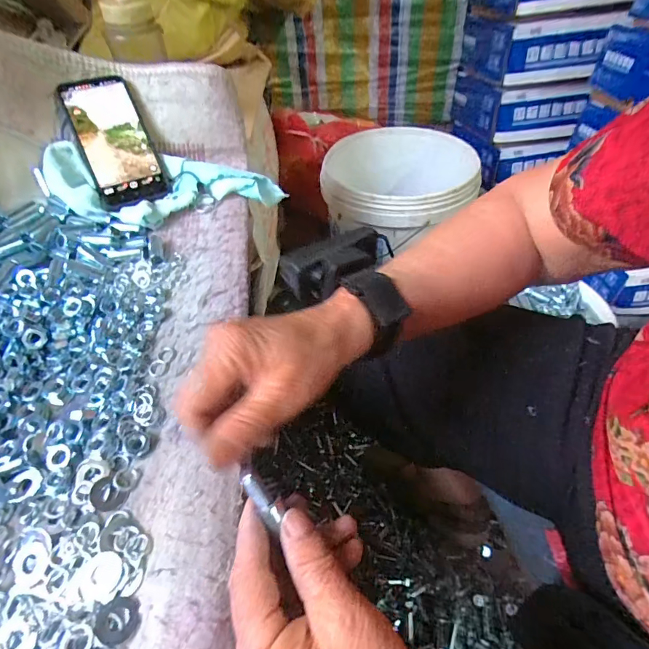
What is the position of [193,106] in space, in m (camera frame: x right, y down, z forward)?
(-0.159, -0.264, 0.495)

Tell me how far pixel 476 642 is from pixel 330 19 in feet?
4.417

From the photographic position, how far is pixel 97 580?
8.73 inches

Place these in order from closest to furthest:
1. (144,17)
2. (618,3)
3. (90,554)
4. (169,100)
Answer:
(90,554), (169,100), (144,17), (618,3)

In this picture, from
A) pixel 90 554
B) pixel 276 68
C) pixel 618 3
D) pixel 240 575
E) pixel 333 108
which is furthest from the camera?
pixel 333 108

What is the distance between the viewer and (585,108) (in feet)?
3.032

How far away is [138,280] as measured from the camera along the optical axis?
38.4cm

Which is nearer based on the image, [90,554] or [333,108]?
[90,554]

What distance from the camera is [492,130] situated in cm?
98.4

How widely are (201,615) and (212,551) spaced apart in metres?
0.030

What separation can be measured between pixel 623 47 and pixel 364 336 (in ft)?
3.013

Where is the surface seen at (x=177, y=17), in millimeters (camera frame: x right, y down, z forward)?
(-265, -552, 735)

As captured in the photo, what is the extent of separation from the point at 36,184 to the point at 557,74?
3.251 feet

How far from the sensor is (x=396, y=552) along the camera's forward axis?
0.570 metres

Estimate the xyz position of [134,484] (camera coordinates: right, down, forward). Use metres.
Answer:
(-0.121, 0.102, 0.261)

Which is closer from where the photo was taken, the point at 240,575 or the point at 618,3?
the point at 240,575

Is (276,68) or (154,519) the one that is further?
(276,68)

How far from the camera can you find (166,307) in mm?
365

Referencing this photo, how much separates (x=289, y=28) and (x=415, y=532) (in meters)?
1.201

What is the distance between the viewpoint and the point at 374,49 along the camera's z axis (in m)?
1.148

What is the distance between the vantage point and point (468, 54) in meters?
1.070

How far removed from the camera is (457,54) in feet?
3.653

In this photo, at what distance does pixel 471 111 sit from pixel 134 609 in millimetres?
1299
